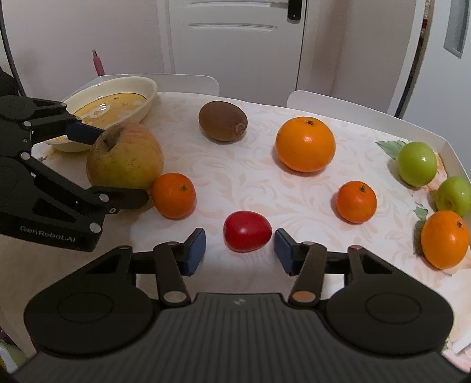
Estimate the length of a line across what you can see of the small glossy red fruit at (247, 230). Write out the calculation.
Physical size ≈ 2.9 cm
Opposite edges: (247, 211), (247, 252)
Size in the image = 252 - 211 = 41 px
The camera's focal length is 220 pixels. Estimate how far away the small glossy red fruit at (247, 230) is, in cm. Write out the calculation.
Depth = focal length * physical size / size in the image = 220 * 2.9 / 41 = 15.6 cm
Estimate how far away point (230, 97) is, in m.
1.259
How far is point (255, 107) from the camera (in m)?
0.304
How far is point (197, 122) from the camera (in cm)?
27.8
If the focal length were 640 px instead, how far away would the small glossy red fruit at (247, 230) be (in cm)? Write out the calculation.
Depth = focal length * physical size / size in the image = 640 * 2.9 / 41 = 45.3 cm
